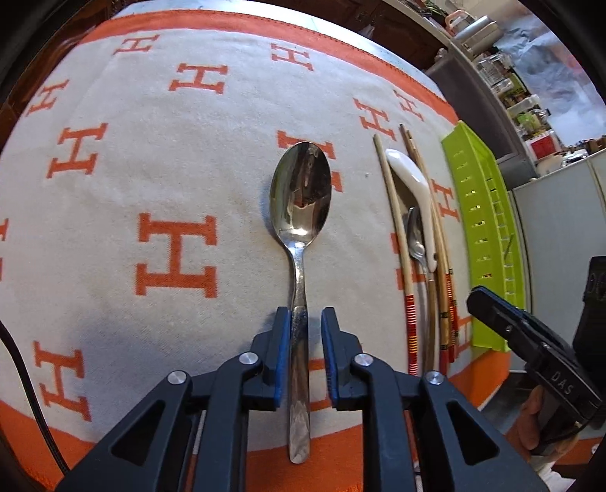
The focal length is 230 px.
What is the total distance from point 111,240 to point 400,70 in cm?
47.2

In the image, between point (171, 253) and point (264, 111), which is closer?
point (171, 253)

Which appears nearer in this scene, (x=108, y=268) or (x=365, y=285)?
(x=108, y=268)

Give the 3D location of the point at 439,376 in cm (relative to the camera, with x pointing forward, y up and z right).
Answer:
(6.5, -4.3, 4.9)

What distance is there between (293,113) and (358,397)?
19.4 centimetres

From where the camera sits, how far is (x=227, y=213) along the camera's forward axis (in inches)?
5.11

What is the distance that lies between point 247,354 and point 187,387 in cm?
2.7

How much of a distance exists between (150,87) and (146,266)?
5.79 inches

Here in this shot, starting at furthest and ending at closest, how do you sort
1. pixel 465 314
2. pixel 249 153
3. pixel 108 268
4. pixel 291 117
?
1. pixel 465 314
2. pixel 291 117
3. pixel 249 153
4. pixel 108 268

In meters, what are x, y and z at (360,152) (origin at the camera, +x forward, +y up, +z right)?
(0.184, 0.091, 0.051)

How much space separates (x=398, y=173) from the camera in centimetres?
18.4

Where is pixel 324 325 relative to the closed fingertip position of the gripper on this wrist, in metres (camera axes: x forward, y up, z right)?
(-0.024, 0.002, 0.011)

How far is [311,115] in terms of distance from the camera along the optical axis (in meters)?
0.173

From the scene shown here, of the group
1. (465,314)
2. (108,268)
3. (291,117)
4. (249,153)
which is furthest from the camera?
(465,314)

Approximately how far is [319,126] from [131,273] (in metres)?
0.174

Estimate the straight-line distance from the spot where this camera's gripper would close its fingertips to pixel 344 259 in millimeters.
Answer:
51

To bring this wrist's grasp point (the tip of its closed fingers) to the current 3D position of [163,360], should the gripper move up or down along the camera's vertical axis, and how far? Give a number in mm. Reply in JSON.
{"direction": "down", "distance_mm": 20}

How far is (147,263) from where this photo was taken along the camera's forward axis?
0.107 m

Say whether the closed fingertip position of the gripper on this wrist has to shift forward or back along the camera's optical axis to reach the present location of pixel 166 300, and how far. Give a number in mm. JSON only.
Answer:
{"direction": "back", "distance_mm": 23}

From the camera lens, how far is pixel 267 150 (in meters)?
0.149

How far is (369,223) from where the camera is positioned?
17.1 cm

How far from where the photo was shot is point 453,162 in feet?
0.827

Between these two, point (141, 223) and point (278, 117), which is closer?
point (141, 223)

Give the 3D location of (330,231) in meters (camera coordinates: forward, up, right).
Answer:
(0.155, 0.017, 0.019)

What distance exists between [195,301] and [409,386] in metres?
0.108

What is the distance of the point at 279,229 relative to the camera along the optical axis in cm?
13.4

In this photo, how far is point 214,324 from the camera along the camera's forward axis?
0.115 metres
